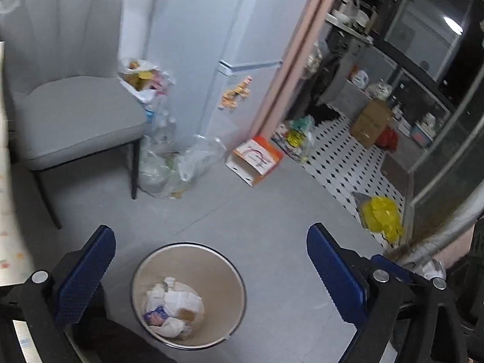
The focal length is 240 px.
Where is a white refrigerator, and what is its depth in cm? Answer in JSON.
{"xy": [226, 22], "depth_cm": 76.8}
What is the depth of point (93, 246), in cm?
8.7
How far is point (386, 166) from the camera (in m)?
2.007
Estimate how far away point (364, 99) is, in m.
2.224
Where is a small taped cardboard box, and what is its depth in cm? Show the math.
Position in the image: (252, 160)
Edges: (239, 146), (269, 172)
Size in the image = sqrt((269 - 239)^2 + (172 - 146)^2) = 40 px
True size: about 21.9 cm
Distance = focal length * true size / size in the image = 240 * 21.9 / 40 = 131.4 cm
